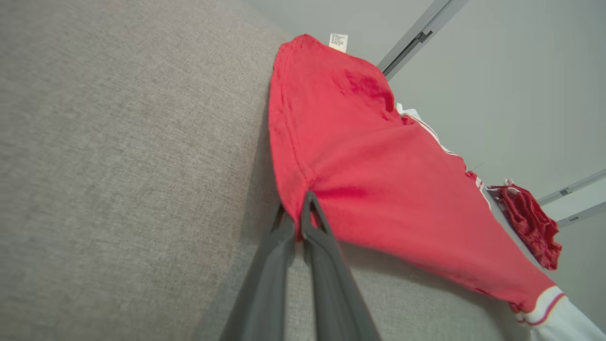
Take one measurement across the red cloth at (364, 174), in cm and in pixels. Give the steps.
True size: about 26.9 cm
Opposite edges: (272, 75), (472, 290)
Apparent size = sqrt((472 - 272)^2 + (290 - 75)^2) = 294 px
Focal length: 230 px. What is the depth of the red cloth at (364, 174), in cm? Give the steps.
Depth = focal length * true size / apparent size = 230 * 26.9 / 294 = 21.0 cm
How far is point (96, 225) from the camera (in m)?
0.095
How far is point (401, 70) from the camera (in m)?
0.690
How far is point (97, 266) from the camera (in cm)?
8.9
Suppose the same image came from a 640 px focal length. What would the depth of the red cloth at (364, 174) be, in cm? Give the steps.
Depth = focal length * true size / apparent size = 640 * 26.9 / 294 = 58.6 cm
